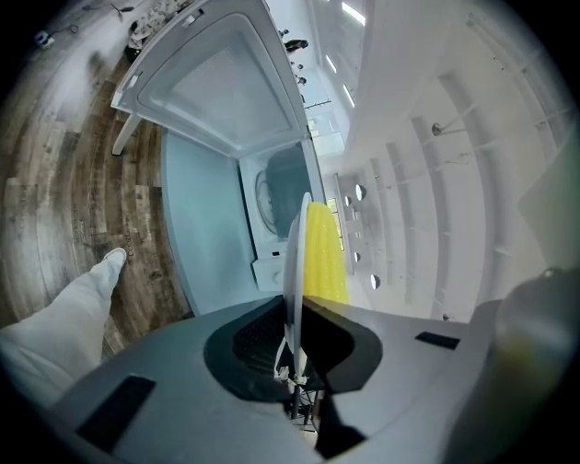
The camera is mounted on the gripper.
Input: How far away does the spot at (244, 148) sit from the point where this was shot?
Output: 34.7 cm
Input: Give me the direct distance from the spot at (275, 162) to the spot at (403, 203).
Output: 466.7 cm
Input: Compare the spot at (281, 170) with the spot at (351, 256): which one is closer to the camera?
Output: The spot at (281, 170)
Input: Determine whether the spot at (275, 162) is located at a distance greater than 87 cm from the camera.
Output: No
Input: Give me the range from the camera to the spot at (403, 203).
Output: 352.7 cm
Input: the depth at the spot at (211, 264)?
Output: 27.6 cm
